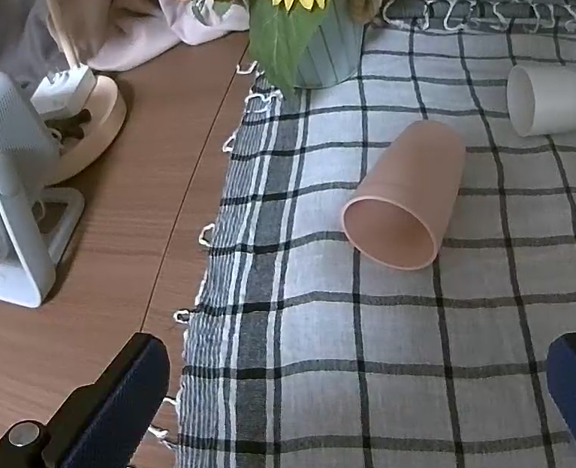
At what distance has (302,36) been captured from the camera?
327mm

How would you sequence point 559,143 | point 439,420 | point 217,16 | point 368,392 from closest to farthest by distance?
point 439,420
point 368,392
point 559,143
point 217,16

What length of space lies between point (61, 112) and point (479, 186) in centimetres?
46.7

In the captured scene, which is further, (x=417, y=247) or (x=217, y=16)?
(x=217, y=16)

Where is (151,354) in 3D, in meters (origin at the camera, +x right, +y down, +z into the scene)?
(-0.033, 0.028, 0.103)

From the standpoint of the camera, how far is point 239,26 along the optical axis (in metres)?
0.599

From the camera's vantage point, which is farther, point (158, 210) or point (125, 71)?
point (125, 71)

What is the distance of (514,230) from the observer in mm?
331

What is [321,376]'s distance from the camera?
0.304 meters

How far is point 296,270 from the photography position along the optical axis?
356 mm

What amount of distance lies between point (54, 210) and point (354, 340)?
348 millimetres

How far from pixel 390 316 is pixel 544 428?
0.134 metres

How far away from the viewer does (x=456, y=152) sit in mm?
334

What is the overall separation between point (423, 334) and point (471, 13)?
41.1cm

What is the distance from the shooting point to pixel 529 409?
0.834 feet

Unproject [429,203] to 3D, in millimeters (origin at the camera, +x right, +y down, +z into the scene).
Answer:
(94, -20, 295)

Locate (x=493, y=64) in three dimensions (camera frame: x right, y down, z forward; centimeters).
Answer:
(22.5, -18.9, 45.1)

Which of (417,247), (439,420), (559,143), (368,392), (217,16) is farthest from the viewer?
(217,16)

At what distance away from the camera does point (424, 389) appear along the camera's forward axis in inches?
11.10

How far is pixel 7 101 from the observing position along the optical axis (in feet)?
1.067

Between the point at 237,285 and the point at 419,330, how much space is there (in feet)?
0.466

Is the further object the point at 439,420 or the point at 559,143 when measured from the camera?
the point at 559,143

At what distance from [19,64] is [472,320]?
29.82 inches
